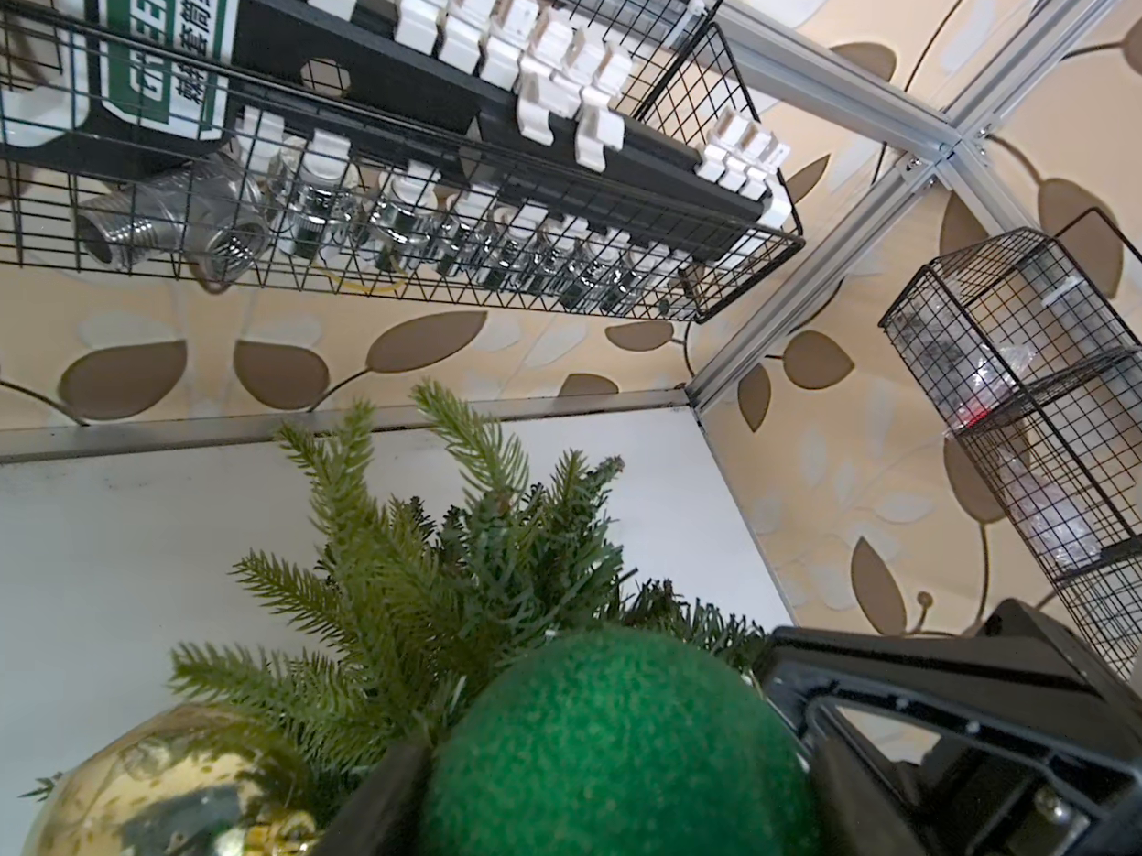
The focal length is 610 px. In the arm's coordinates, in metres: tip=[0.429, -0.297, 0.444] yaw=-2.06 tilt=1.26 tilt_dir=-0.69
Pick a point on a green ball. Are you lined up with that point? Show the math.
Green ball: at (618, 810)
Where the gripper would land if it went straight down: (619, 775)
Gap right in the picture ~ -0.014 m
Gap up in the picture ~ -0.010 m
Picture right, in the arm's axes = (cos(yaw), sin(yaw)) = (cos(-2.06), sin(-2.06)) = (-0.470, -0.883)
Picture up, in the arm's axes = (-sin(yaw), cos(yaw)) = (0.883, -0.470)
Move = gap right * picture right + gap up * picture up = -0.014 * (-0.470, -0.883) + (-0.010) * (0.883, -0.470) = (-0.002, 0.017) m
Goal = tip + move = (0.429, -0.297) + (-0.002, 0.017) = (0.427, -0.280) m
Length of the move = sqrt((-0.002)**2 + 0.017**2) = 0.017 m
Lined up (within 0.02 m)? 0.017 < 0.02, so yes
